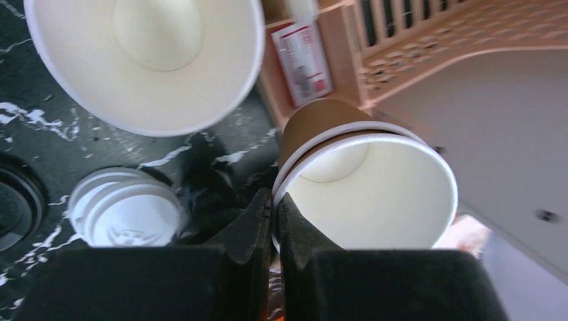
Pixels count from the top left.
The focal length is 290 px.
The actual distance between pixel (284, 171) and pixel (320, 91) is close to 16 cm.
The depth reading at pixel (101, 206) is 26 cm.
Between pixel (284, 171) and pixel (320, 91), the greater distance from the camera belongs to pixel (320, 91).
